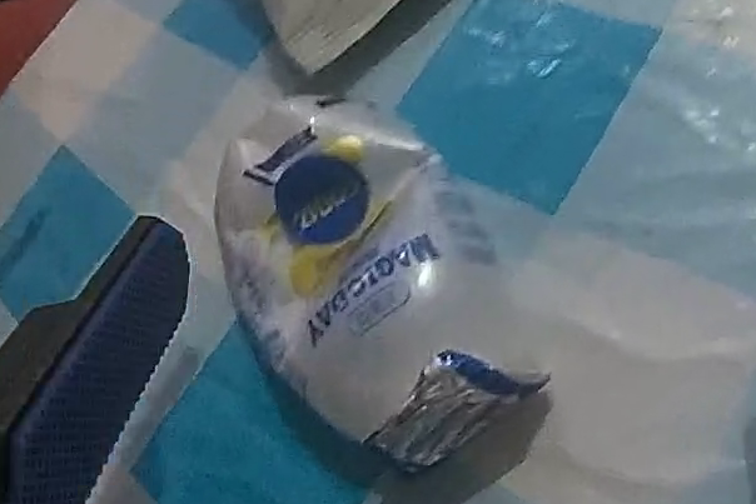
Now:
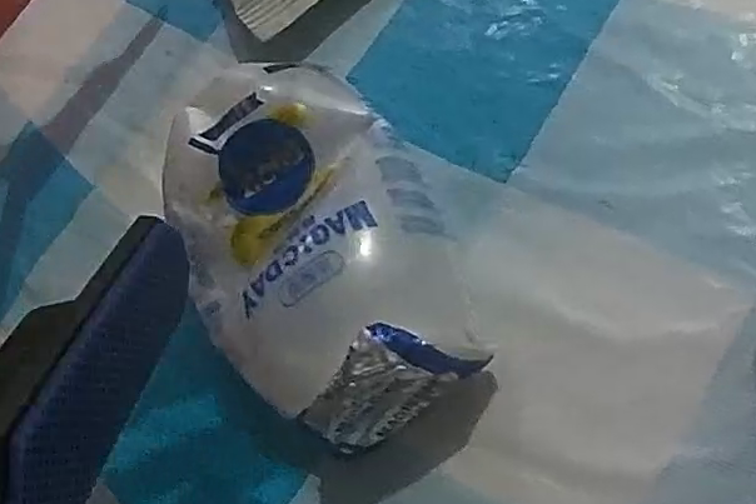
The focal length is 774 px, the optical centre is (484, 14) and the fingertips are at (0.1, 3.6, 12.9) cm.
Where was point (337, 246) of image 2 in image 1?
[402, 277]
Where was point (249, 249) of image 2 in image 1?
[309, 278]
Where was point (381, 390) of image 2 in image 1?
[448, 413]
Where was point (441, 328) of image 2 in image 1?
[503, 353]
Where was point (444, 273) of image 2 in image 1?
[501, 300]
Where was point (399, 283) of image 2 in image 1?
[461, 310]
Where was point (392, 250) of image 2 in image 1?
[453, 280]
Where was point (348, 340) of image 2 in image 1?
[419, 367]
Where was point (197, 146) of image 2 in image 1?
[252, 178]
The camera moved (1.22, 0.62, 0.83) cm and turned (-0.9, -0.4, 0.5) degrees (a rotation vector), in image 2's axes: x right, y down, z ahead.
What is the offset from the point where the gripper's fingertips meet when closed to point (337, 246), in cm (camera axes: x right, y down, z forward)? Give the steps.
In image 1: (402, 277)
Lens distortion: small
With the camera's turn undone = (402, 277) rotated by (0.9, 0.4, -0.5) degrees = (410, 264)
Disparity in x = 410 - 337 = 73 px
Pixels from centre = 410 - 484 = -74 px
Depth = (focal length * move right - pixels from centre * move ahead) / disparity = (774 * 1.22 - (-74) * 0.83) / 73 = (944.28 - (-61.42)) / 73 = 1005.7 / 73 = 13.8 cm
Right of the camera ≈ -2.8 cm
Down from the camera ≈ 4.3 cm
From the fingertips = (right, down, depth) - fingertips = (-2.8, 4.3, 13.8) - (0.1, 3.6, 12.9) = (-2.9, 0.7, 0.9) cm
Between the fingers? maybe
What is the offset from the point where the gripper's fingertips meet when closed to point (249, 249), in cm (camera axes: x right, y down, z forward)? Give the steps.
In image 1: (309, 278)
Lens distortion: significant, but it mostly cancels in the depth
With the camera's turn undone = (309, 278) rotated by (0.9, 0.4, -0.5) degrees = (318, 266)
Disparity in x = 318 - 249 = 69 px
Pixels from centre = 318 - 484 = -166 px
Depth = (focal length * move right - pixels from centre * move ahead) / disparity = (774 * 1.22 - (-166) * 0.83) / 69 = (944.28 - (-137.78)) / 69 = 1082.06 / 69 = 15.7 cm
Right of the camera ≈ -5.1 cm
Down from the camera ≈ 5.1 cm
From the fingertips = (right, down, depth) - fingertips = (-5.1, 5.1, 15.7) - (0.1, 3.6, 12.9) = (-5.2, 1.5, 2.8) cm
Between the fingers? no
